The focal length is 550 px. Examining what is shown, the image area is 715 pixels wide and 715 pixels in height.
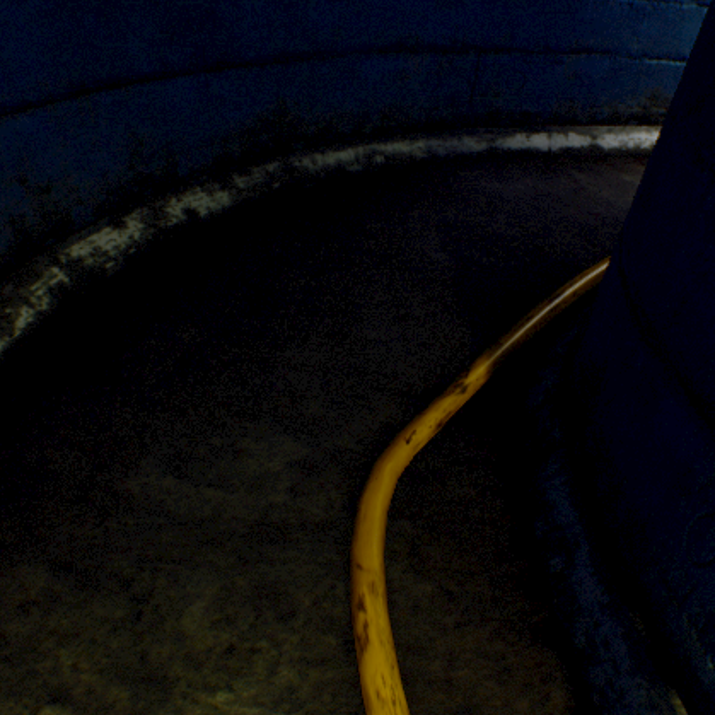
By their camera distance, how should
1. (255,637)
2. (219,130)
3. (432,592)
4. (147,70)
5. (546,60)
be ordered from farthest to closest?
(546,60) → (219,130) → (147,70) → (432,592) → (255,637)

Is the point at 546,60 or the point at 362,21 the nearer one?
the point at 362,21

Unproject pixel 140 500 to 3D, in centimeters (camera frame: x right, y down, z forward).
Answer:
(-52, 35, 141)

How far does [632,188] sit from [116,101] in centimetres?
286

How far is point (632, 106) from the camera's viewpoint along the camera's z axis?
3581 millimetres

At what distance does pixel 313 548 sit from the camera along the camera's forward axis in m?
1.33

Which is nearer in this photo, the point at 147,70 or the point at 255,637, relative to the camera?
the point at 255,637

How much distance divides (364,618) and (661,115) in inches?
160

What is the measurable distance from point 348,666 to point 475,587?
1.08 ft

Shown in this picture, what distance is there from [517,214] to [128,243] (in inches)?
74.2

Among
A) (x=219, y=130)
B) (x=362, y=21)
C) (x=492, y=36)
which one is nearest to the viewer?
(x=219, y=130)

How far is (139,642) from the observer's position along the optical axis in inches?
46.0

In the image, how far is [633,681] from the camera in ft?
3.37

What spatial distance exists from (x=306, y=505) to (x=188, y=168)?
5.53ft

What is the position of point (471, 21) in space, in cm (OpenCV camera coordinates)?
(65, -188, 290)

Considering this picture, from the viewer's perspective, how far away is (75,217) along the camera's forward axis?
203 centimetres

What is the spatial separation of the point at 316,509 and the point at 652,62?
372 centimetres

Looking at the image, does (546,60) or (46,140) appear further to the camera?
(546,60)

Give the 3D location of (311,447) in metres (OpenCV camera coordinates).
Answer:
(-0.12, 0.25, 1.56)

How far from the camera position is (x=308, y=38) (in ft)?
8.32

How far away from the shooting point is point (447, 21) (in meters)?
2.85

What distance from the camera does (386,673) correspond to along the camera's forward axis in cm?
107

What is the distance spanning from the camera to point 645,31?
325 centimetres
